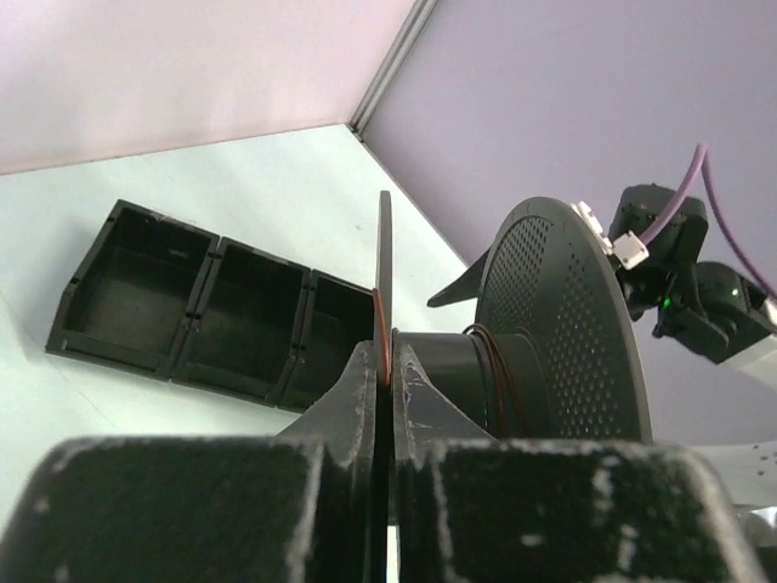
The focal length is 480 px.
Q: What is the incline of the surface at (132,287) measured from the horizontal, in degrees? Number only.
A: 1
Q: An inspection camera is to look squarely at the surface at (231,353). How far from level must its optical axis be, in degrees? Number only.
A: 90
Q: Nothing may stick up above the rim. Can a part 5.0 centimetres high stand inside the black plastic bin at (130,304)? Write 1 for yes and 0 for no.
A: 1
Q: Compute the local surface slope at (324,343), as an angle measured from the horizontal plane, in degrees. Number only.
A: 1
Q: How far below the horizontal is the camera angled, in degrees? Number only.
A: 44
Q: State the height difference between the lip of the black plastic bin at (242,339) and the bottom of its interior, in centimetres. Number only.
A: 7.8
